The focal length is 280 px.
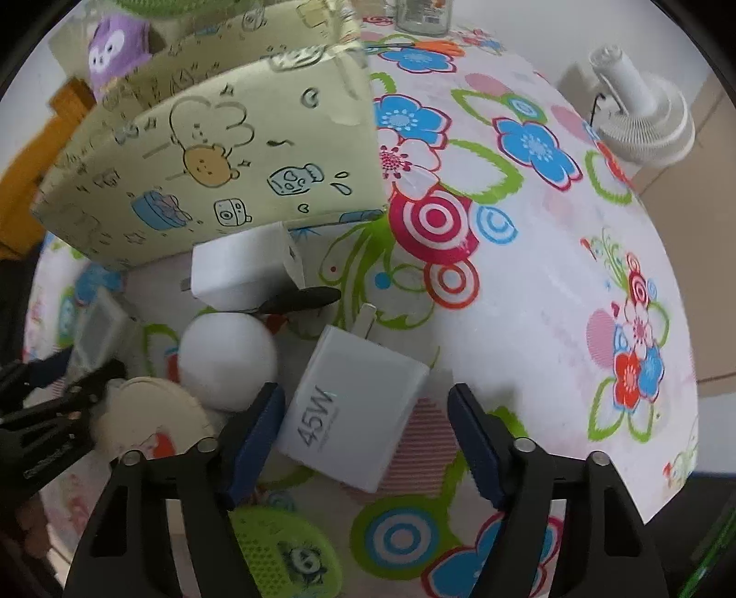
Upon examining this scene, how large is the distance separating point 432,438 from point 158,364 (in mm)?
158

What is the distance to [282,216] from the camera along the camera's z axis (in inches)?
5.17

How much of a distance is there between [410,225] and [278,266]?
0.078m

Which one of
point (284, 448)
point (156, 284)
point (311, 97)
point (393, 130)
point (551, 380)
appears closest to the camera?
point (311, 97)

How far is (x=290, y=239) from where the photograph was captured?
0.410 ft

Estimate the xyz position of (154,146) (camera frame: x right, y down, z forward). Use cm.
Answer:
(-7.8, -6.2, 6.9)

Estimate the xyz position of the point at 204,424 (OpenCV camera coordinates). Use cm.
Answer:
(-6.2, 4.2, 9.0)

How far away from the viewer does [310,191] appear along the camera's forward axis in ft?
0.385

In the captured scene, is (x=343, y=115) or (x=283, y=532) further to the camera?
(x=283, y=532)

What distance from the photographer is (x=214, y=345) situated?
0.119m

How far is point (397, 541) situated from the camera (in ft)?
0.348

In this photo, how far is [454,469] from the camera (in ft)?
0.378

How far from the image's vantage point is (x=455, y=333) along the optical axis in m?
0.132

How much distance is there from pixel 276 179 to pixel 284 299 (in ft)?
0.174

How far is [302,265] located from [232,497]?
0.115 metres

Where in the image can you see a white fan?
[644,120]

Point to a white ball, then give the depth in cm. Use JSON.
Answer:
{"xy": [226, 359], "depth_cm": 11.7}

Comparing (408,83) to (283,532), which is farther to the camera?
(408,83)

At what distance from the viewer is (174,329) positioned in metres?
0.139

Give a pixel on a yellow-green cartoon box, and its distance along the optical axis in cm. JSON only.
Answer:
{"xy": [221, 161], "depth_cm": 8.8}

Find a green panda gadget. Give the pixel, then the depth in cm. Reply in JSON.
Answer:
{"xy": [285, 552], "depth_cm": 9.8}
